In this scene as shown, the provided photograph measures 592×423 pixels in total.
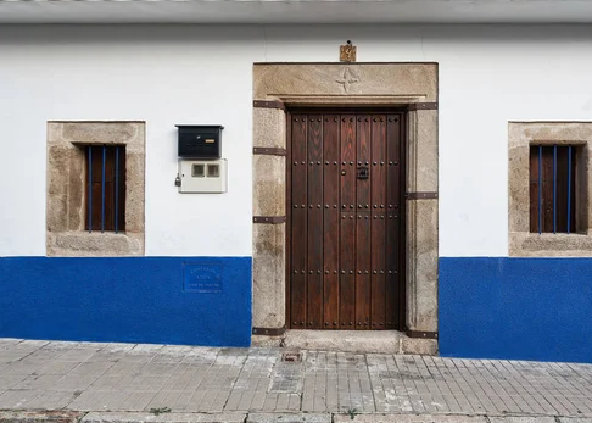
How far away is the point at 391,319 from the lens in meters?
5.12

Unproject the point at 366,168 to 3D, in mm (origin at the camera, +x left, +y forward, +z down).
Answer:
(-677, 5052, -412)

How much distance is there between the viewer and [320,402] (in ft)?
12.5

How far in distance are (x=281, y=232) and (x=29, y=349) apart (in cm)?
250

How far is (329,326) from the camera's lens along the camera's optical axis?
5158mm

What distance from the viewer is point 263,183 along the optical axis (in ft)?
16.2

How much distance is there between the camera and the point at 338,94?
16.0 feet

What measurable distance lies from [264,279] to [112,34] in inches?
106

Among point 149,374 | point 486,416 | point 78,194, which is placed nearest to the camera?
point 486,416

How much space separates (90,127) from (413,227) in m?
3.16

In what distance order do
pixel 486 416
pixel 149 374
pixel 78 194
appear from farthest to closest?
pixel 78 194
pixel 149 374
pixel 486 416

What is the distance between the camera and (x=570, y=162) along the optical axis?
4.81m

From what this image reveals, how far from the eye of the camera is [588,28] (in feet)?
15.2

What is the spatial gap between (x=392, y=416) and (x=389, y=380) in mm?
639

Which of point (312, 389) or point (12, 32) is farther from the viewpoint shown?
point (12, 32)

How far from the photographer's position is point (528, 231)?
15.6 feet

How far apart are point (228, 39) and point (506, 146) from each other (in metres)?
2.74

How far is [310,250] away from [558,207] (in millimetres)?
2397

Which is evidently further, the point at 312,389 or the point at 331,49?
the point at 331,49

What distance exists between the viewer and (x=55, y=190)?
5.07 m

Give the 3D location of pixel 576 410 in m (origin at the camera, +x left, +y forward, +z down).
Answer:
(-1.99, 3.69, 1.41)

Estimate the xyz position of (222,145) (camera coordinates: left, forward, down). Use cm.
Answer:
(68, 494, -61)

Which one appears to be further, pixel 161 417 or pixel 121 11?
pixel 121 11
